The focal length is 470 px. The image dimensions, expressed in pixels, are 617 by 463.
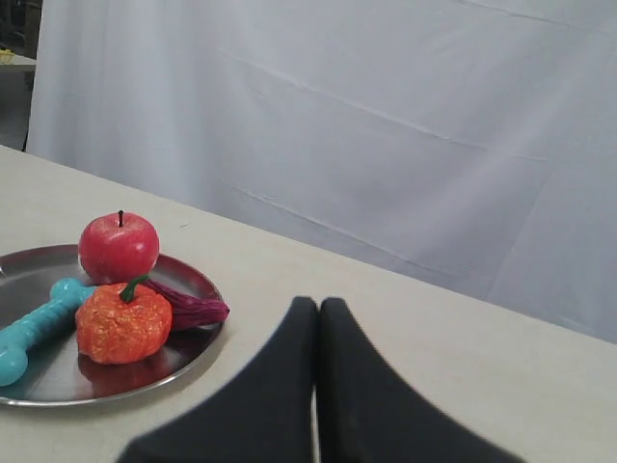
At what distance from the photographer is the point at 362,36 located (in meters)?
0.888

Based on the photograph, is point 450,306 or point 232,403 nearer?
point 232,403

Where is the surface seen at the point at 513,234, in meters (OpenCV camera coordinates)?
(0.389, 0.044, 0.905)

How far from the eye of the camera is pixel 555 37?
2.597 feet

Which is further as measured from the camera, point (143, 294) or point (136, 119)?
point (136, 119)

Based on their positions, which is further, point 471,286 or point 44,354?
point 471,286

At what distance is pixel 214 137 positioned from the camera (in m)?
1.003

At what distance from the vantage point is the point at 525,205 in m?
0.882

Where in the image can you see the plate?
(183, 359)

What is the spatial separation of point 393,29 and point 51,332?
0.732 m

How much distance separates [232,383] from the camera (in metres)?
0.076

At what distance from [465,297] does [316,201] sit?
0.413 m

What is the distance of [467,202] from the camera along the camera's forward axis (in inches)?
36.10

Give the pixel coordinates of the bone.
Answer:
(37, 327)

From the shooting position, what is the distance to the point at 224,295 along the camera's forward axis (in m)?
0.557

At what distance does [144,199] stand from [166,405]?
1.499ft

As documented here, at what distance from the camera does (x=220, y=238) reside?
69.9 centimetres

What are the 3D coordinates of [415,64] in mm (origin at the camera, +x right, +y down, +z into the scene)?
(199, -271, 876)

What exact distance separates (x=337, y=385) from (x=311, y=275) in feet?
1.872
